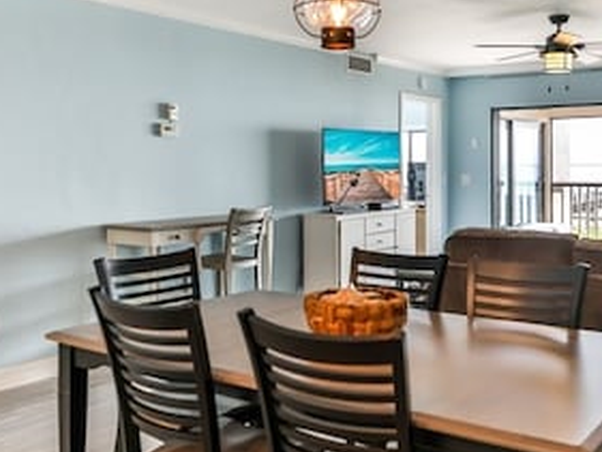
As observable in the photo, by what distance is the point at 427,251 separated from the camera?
8.08m

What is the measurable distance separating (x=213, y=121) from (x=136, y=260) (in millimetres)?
2910

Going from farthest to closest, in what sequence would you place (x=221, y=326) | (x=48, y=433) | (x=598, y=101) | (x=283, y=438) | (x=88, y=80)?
(x=598, y=101) > (x=88, y=80) > (x=48, y=433) > (x=221, y=326) > (x=283, y=438)

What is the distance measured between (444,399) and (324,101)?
5192 millimetres

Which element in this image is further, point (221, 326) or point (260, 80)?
point (260, 80)

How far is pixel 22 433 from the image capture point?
376 cm

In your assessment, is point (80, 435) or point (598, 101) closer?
point (80, 435)

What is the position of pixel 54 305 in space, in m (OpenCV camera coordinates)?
(-1.48, 0.47, 4.69)

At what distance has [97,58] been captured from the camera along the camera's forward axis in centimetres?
481

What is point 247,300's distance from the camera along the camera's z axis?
9.67 feet

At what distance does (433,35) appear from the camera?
19.6 ft

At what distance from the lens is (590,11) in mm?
4882

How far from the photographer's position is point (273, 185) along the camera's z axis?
243 inches

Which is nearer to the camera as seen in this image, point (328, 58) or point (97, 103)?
point (97, 103)

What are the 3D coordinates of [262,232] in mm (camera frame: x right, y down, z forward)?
(-258, 35, 5247)

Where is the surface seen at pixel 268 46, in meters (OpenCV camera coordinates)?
(-0.26, -1.53, 6.02)

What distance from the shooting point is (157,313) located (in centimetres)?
188

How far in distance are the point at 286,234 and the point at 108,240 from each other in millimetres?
1862

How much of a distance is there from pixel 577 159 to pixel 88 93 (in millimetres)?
7597

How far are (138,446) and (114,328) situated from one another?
400mm

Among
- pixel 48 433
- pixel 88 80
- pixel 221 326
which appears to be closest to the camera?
pixel 221 326

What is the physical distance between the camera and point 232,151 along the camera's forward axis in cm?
579

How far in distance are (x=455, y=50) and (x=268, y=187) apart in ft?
7.60
